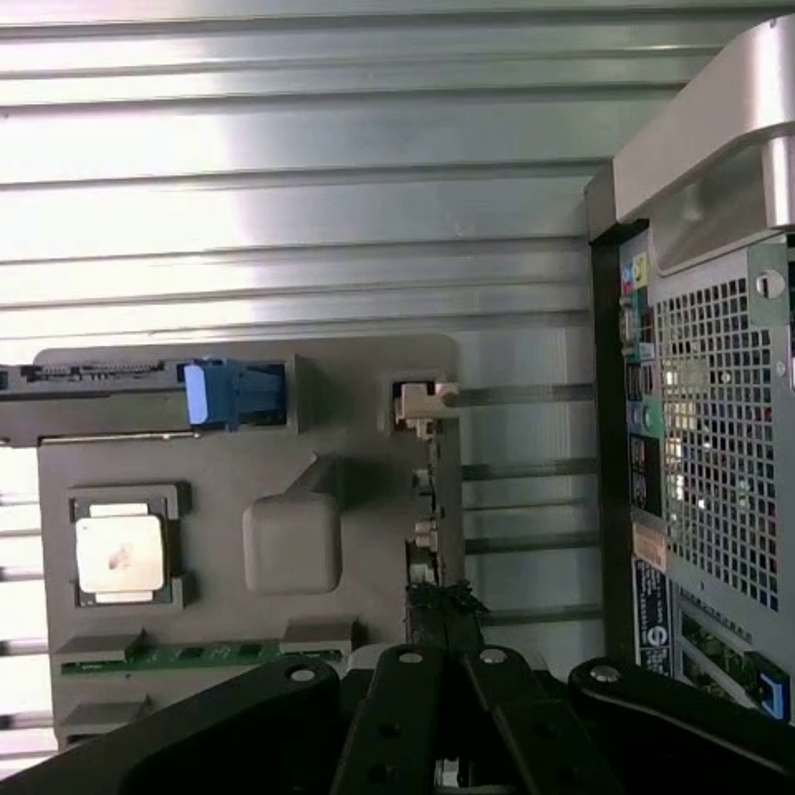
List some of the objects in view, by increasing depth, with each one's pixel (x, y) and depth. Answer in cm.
- black blue plastic bracket: [772, 686], 20.7 cm
- beige metal connector: [416, 406], 21.5 cm
- green RAM module: [143, 658], 32.2 cm

